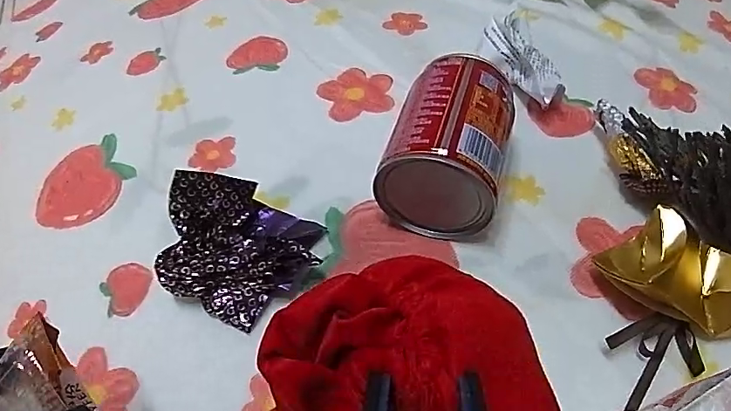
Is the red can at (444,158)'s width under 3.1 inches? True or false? True
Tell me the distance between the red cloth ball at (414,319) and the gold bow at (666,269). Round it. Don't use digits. Six inches
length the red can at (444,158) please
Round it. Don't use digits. Four inches
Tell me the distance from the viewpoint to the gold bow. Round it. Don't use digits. Ten inches
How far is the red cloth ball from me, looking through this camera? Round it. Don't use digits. Five inches
